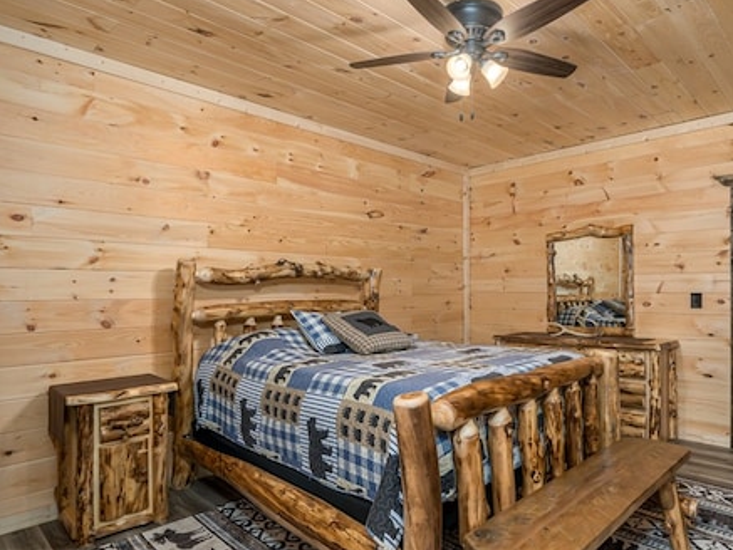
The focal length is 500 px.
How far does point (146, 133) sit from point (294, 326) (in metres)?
1.55

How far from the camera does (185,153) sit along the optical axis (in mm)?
3400

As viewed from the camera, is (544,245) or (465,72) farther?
(544,245)

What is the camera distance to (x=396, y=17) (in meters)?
2.46

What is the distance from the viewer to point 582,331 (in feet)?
14.0

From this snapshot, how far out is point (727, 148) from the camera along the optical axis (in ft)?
11.5

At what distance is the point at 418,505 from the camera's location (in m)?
1.51

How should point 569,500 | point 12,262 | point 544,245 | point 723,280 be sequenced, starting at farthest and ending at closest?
point 544,245 > point 723,280 > point 12,262 > point 569,500

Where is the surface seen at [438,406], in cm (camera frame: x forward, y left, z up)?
(158, -24, -43)

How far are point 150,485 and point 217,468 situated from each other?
0.33 meters

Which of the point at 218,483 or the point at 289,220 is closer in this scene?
the point at 218,483

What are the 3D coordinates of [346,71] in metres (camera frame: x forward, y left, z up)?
(3.10, 0.10, 1.23)

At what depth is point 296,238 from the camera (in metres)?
3.93

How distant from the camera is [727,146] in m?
3.50

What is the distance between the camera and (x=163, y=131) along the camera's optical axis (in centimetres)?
331

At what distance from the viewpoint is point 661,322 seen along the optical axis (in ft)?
12.5

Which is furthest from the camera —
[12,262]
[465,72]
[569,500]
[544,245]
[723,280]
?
[544,245]

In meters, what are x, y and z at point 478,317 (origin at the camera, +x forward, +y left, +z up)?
(5.15, -1.20, -0.45)

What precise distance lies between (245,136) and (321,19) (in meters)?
1.34

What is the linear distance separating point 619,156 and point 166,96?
11.5ft

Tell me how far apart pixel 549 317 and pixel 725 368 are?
58.8 inches

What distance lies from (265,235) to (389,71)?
1465 millimetres

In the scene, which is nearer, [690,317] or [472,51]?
[472,51]
